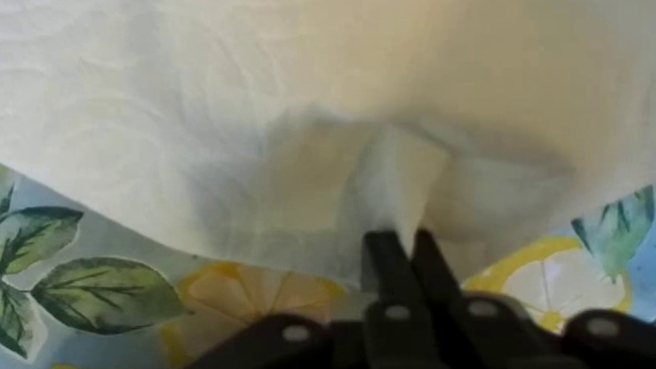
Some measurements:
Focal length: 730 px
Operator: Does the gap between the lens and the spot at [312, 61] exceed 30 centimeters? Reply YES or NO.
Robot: NO
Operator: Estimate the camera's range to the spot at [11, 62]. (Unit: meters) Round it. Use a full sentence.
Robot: The camera is separated from the spot at [11, 62] by 0.17 meters.
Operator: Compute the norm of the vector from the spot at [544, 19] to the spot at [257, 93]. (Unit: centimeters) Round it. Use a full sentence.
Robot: The segment joining the spot at [544, 19] and the spot at [257, 93] has a length of 6 centimeters.
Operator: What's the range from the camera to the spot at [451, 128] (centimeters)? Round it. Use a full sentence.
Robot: The spot at [451, 128] appears at a camera distance of 17 centimeters.
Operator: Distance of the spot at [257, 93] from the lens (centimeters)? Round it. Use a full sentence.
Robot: The z-distance from the camera to the spot at [257, 93] is 17 centimeters.
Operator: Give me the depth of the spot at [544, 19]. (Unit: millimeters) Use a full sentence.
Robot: The distance between the lens and the spot at [544, 19] is 163 millimeters.
